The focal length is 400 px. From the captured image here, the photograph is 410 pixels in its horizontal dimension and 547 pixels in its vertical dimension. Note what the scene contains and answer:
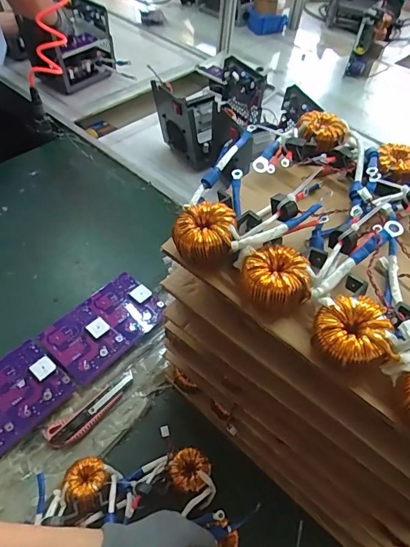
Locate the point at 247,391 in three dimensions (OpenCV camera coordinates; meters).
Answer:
(0.052, 0.144, 0.489)

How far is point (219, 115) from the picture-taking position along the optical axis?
2.989 ft

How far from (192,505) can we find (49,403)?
25.9 cm

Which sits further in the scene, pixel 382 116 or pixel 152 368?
pixel 382 116

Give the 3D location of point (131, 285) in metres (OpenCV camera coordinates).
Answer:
(-0.138, 0.023, 0.749)

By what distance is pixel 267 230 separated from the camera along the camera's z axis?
37.1cm

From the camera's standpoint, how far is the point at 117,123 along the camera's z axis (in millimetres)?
1178

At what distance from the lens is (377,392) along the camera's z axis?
0.33 m

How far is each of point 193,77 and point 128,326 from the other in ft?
3.33

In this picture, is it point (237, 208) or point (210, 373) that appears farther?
point (210, 373)

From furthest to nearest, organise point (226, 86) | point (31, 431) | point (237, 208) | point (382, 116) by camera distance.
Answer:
point (382, 116), point (226, 86), point (31, 431), point (237, 208)

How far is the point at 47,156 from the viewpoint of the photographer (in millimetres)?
1029

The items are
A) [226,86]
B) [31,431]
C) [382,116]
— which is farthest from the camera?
[382,116]

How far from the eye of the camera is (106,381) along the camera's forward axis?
0.66 m

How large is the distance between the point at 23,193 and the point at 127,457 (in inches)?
25.39

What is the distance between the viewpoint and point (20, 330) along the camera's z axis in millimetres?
703

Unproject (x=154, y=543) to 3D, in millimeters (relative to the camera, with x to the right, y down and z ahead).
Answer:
(-50, 266, 394)

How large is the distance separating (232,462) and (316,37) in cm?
177.4

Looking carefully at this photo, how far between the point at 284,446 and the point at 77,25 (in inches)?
52.64

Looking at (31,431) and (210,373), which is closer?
(210,373)

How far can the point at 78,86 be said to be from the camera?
3.992 feet

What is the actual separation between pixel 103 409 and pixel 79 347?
112 millimetres

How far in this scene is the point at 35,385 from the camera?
62.5 centimetres
